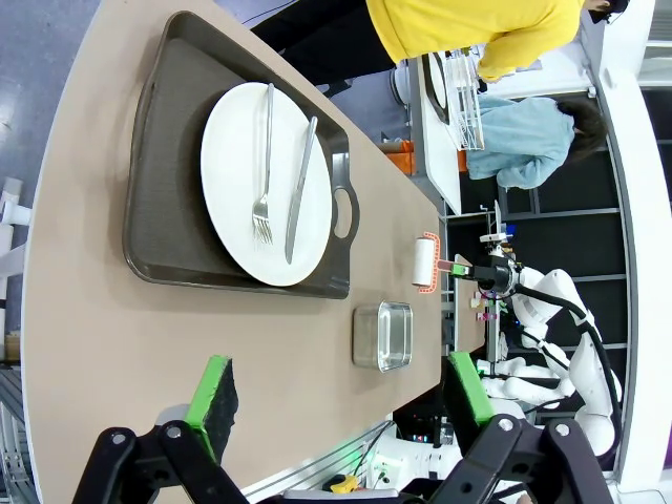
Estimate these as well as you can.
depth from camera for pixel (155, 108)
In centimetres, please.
32.6cm or so.

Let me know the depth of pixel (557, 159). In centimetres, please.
That's 169.6cm.

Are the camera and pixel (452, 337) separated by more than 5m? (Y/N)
N

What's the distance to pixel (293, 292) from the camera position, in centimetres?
Roughly 47.6cm.

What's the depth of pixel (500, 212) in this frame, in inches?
180.6in from the camera.

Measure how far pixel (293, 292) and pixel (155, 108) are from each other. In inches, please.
That's roughly 10.7in.

